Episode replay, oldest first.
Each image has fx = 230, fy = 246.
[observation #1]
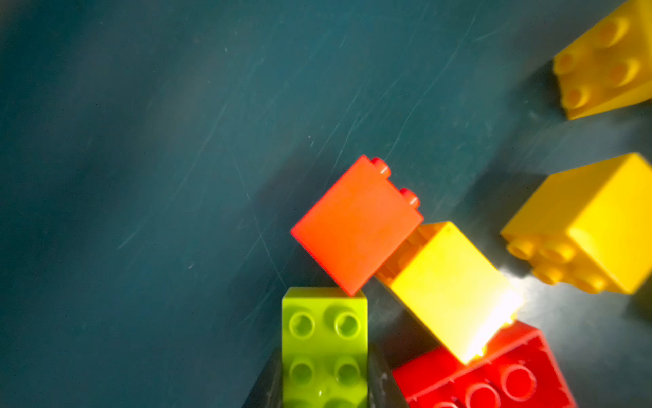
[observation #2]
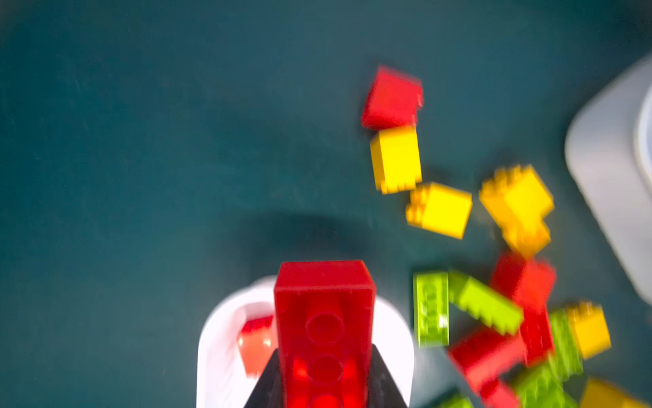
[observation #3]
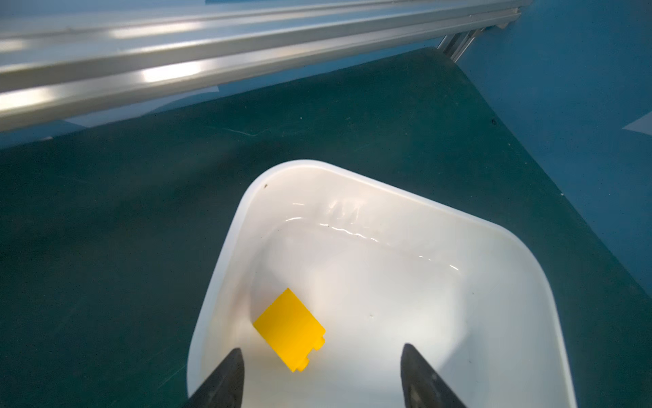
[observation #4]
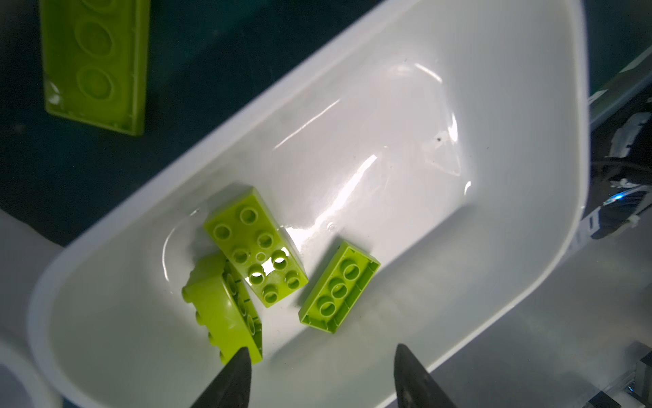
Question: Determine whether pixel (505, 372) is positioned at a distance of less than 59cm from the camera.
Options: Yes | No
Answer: Yes

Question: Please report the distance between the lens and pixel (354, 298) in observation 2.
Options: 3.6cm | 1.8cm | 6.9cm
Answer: 6.9cm

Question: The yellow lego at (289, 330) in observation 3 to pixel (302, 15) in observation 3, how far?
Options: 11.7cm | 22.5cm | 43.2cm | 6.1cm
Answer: 22.5cm

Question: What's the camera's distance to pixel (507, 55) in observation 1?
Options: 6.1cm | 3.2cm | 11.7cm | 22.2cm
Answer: 11.7cm

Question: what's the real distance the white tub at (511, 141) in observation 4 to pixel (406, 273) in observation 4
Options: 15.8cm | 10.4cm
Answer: 10.4cm

